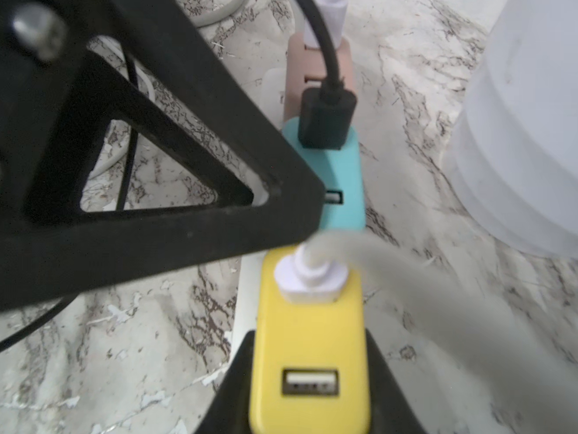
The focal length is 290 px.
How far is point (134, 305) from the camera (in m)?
0.132
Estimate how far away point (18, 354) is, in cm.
12.1
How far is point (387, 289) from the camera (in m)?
0.143
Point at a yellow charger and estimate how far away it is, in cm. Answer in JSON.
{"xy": [311, 393], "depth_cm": 6.4}
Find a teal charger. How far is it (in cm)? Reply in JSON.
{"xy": [337, 165], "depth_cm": 8.6}
